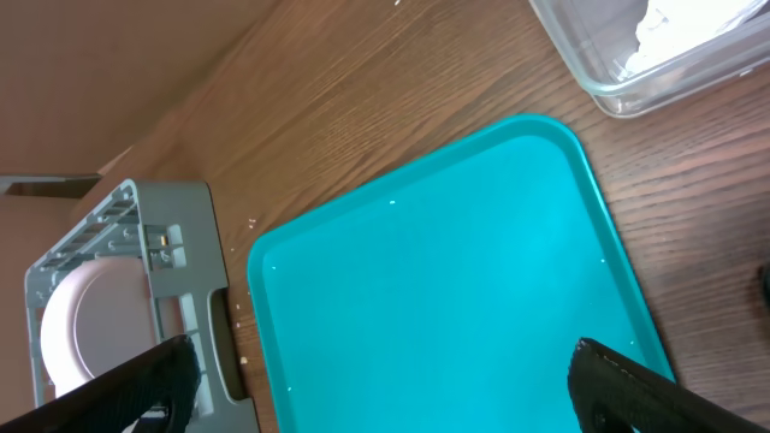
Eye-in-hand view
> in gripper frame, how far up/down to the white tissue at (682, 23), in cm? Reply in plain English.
The up/down offset of the white tissue at (682, 23) from the tool axis, in the gripper frame, is 8.0cm up.
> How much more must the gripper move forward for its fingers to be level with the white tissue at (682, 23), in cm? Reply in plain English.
The approach-axis offset between the TCP and the white tissue at (682, 23) is 20.0cm.
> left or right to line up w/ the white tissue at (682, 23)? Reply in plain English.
To grasp the white tissue at (682, 23), the jaws have to slide right.
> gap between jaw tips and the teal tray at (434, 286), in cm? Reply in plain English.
From the end effector fingertips to the teal tray at (434, 286) it is 28.4cm.
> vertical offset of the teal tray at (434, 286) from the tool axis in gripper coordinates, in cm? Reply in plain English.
For the arm to point straight at the teal tray at (434, 286), its up/down shift in the tool frame is 14.6cm down.
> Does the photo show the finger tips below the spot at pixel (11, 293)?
Yes.
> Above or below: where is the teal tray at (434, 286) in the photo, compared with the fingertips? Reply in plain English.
The teal tray at (434, 286) appears above the fingertips in the photo.
